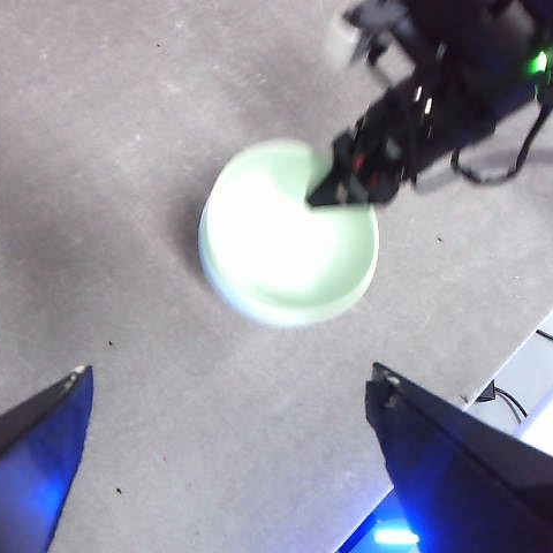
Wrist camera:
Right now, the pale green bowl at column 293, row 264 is 12.7 inches from the gripper tips.
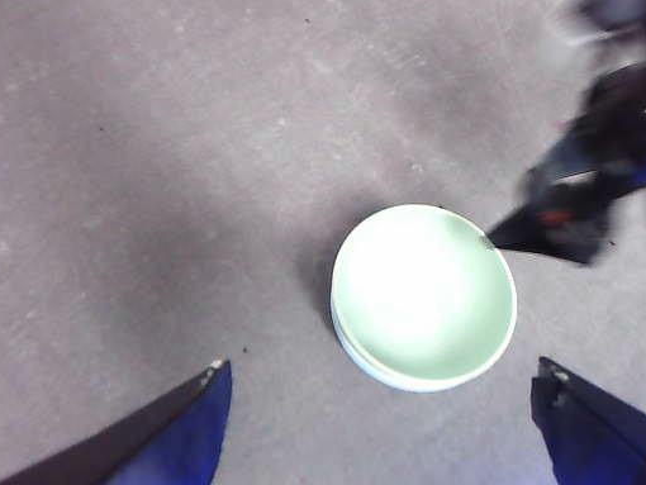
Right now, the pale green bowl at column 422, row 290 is 14.4 inches from the gripper tips.
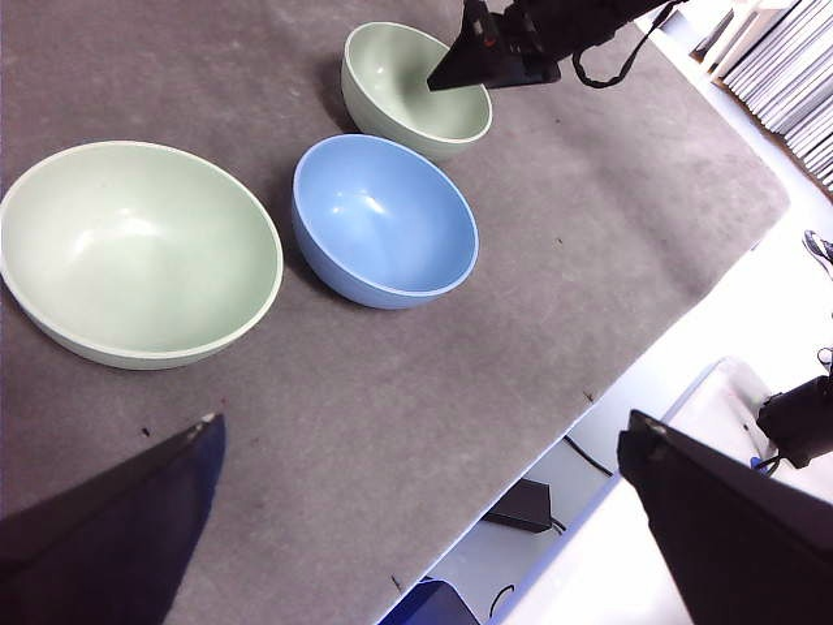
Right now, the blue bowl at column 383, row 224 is 13.5 inches from the gripper tips.
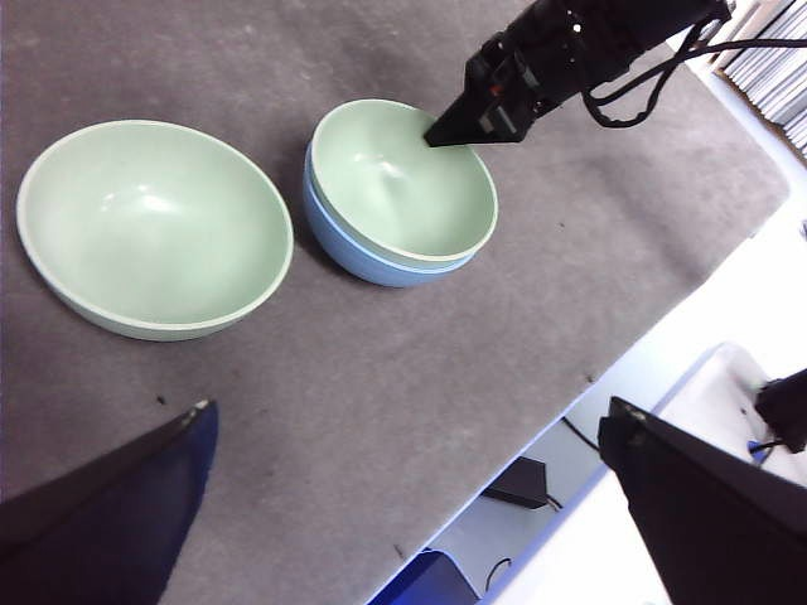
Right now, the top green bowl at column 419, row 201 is 13.6 inches from the gripper tips.
